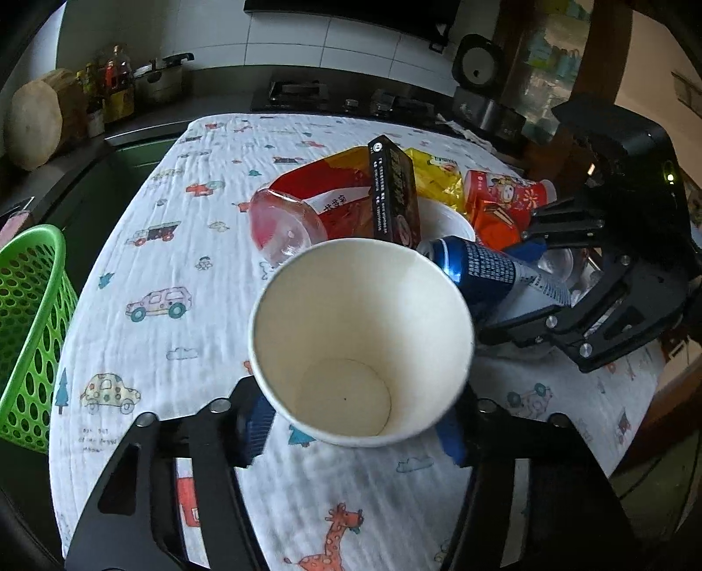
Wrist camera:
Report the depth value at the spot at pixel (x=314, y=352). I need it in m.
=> 0.131 m.
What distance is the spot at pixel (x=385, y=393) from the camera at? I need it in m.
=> 0.138 m.
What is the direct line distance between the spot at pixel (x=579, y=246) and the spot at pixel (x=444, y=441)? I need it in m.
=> 0.162 m.
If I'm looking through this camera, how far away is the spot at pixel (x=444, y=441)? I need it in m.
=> 0.076 m.
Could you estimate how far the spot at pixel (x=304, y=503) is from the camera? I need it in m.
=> 0.098 m.
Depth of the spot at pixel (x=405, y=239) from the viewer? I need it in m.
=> 0.184 m.
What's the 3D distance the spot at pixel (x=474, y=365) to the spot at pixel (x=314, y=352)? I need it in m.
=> 0.116 m.
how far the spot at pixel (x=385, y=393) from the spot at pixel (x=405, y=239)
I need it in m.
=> 0.103 m.
